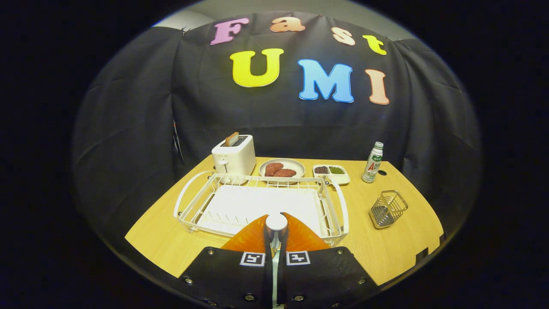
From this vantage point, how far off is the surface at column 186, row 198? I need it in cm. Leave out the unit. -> 42.0
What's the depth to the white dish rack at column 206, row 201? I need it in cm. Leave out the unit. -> 40.8
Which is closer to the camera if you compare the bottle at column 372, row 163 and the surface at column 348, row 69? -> bottle at column 372, row 163
